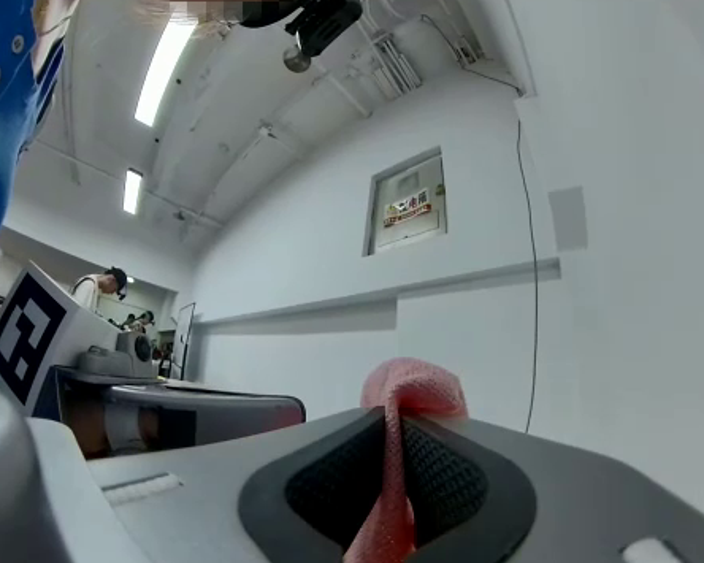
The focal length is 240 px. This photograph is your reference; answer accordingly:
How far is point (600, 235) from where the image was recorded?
0.409 metres

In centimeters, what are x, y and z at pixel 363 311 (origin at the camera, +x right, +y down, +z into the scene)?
(6.3, 16.5, 130.3)

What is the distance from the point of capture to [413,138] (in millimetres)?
1287

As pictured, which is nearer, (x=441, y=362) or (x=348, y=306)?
(x=441, y=362)

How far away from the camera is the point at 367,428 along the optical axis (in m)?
0.086

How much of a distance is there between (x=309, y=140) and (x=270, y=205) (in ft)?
2.623

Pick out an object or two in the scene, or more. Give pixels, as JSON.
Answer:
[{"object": "cloth", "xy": [392, 525]}]

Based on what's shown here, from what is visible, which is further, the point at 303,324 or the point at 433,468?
the point at 303,324

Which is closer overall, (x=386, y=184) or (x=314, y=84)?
(x=386, y=184)

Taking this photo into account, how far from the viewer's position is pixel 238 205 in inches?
134.33

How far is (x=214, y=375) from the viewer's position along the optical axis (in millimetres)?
2627

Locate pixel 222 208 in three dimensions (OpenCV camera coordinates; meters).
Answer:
(-2.025, -1.122, 3.526)

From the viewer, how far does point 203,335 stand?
3.361 metres

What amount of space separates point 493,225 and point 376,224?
66.5cm

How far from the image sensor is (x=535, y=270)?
0.660 metres

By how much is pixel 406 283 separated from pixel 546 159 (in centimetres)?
70.3

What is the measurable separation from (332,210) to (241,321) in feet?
5.175

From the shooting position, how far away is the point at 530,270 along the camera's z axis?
2.222 ft
